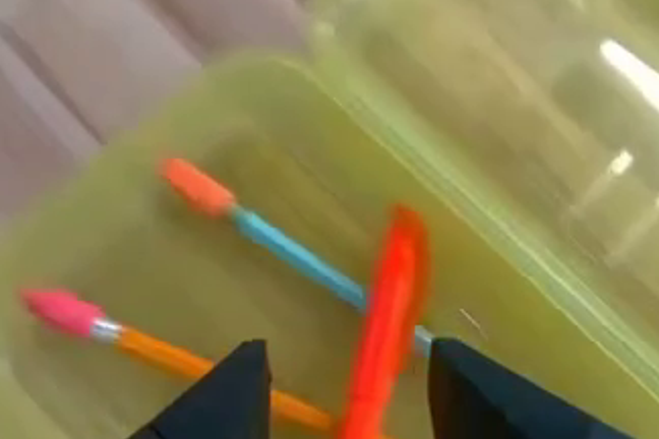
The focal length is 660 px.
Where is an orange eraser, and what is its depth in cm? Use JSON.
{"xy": [192, 181], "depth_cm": 22.2}
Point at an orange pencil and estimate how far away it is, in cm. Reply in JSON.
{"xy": [62, 309], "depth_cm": 20.2}
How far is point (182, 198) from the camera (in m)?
0.228
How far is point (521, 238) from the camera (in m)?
0.231
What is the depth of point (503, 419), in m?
0.076
